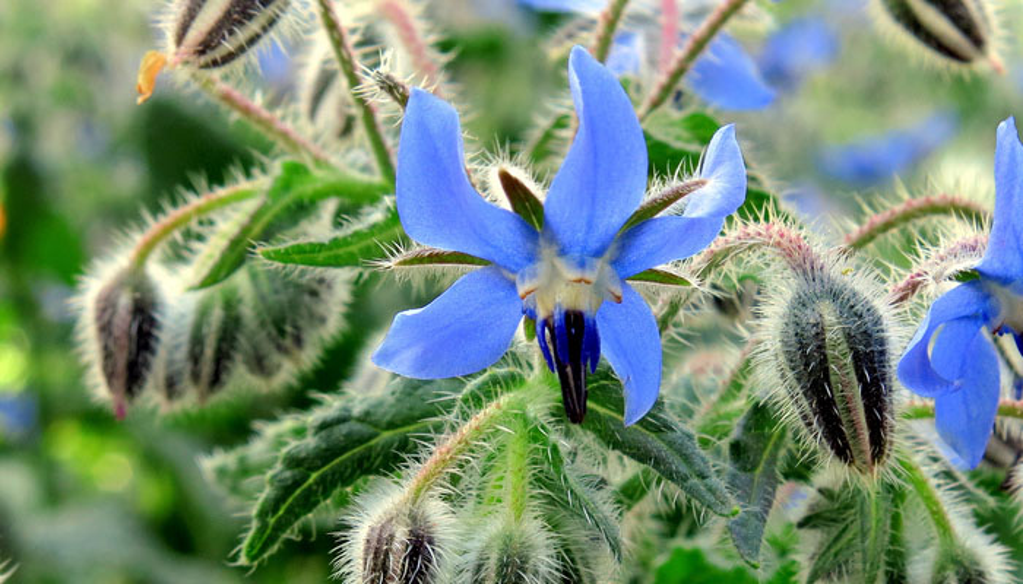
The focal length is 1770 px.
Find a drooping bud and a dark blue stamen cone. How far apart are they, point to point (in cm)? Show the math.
Drooping bud: pixel (833, 367), depth ≈ 11.2 cm
Dark blue stamen cone: pixel (570, 356), depth ≈ 10.8 cm
Difference across the image ≈ 1.7 cm
Depth difference = 11.2 − 10.8 = 0.4 cm
Total distance = √(difference across the image² + depth difference²) = √(1.7² + 0.4²) = 1.7 cm
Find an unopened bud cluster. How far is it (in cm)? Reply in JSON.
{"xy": [205, 330], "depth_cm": 15.0}
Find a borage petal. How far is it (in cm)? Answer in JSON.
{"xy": [596, 164], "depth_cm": 10.5}
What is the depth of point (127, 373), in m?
0.148
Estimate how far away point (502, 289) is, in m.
0.112
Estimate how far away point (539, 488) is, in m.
0.114
